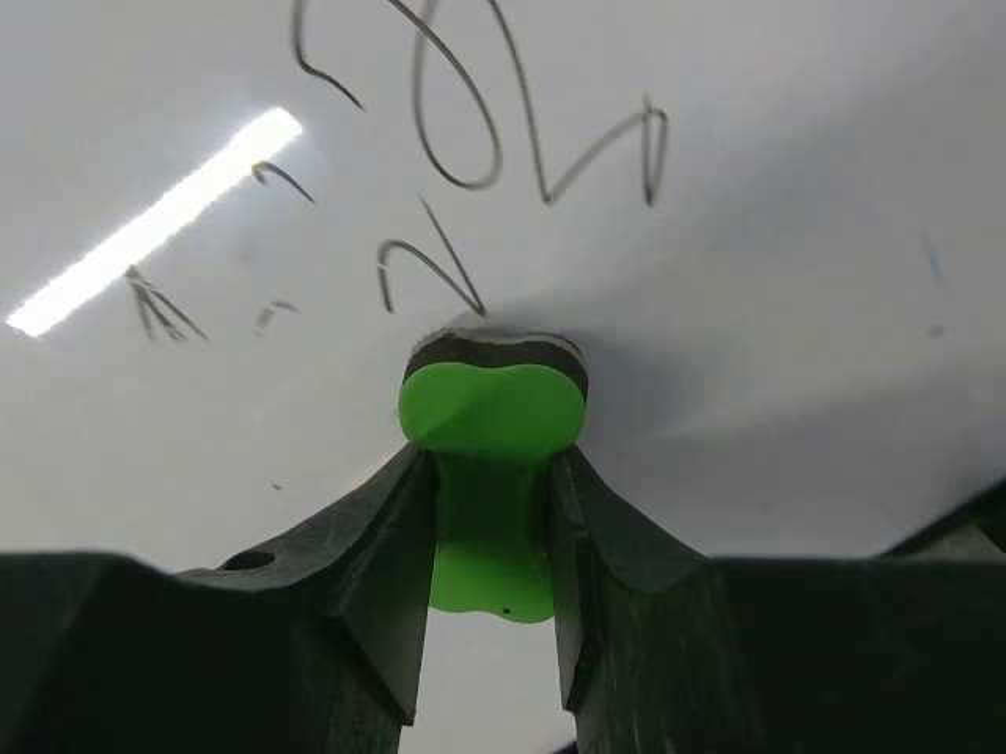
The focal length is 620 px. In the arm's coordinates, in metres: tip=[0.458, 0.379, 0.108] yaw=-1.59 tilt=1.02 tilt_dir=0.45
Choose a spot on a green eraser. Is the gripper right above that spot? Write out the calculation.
Green eraser: at (489, 415)
Spot straight below the gripper: (493, 450)
Gap right in the image ≈ 0.019 m
Gap up in the image ≈ 0.010 m
Image right, in the arm's axes = (cos(yaw), sin(yaw)) = (cos(-1.59), sin(-1.59)) = (-0.019, -1.000)
Image up, in the arm's axes = (-sin(yaw), cos(yaw)) = (1.000, -0.019)
Move = gap right · image right + gap up · image up = 0.019 · (-0.019, -1.000) + 0.010 · (1.000, -0.019) = (0.010, -0.019) m
Goal = tip + move = (0.458, 0.379) + (0.010, -0.019) = (0.468, 0.360) m
Length of the move = √(0.010² + (-0.019)²) = 0.021 m
Lined up (within 0.02 m)? 0.021 ≥ 0.02, so no
